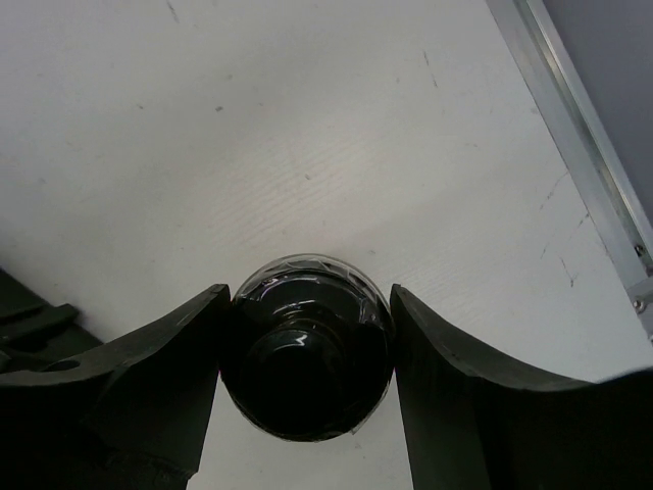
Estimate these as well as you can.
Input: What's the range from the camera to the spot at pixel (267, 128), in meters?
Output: 0.267 m
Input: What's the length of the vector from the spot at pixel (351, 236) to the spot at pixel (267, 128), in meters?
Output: 0.092 m
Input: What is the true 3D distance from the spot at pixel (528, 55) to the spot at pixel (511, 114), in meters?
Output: 0.046 m
